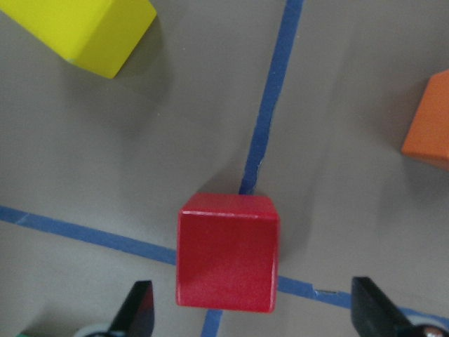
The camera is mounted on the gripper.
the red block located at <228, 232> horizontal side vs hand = left
